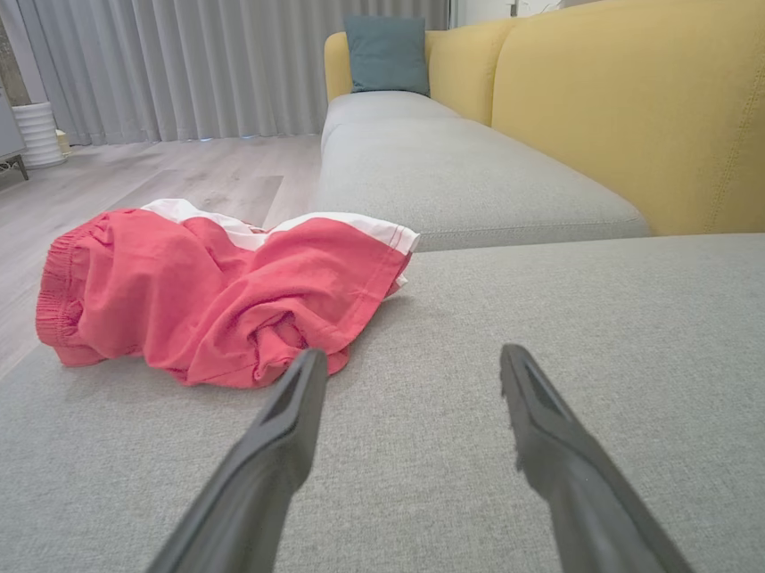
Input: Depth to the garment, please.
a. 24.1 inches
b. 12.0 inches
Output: b
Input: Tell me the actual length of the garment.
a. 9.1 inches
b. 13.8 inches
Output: a
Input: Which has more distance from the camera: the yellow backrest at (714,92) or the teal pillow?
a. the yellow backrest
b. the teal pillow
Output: b
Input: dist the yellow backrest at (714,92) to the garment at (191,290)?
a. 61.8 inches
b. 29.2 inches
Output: b
